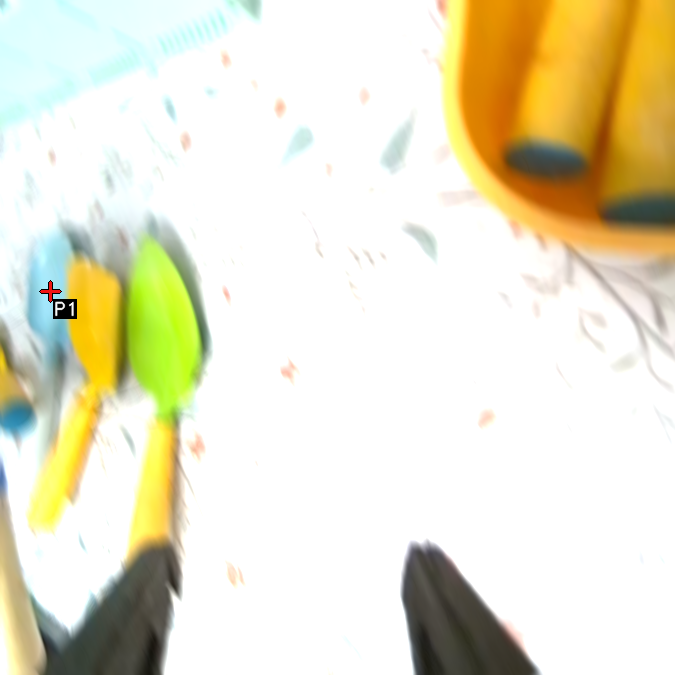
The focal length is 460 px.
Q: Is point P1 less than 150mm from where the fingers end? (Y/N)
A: N.
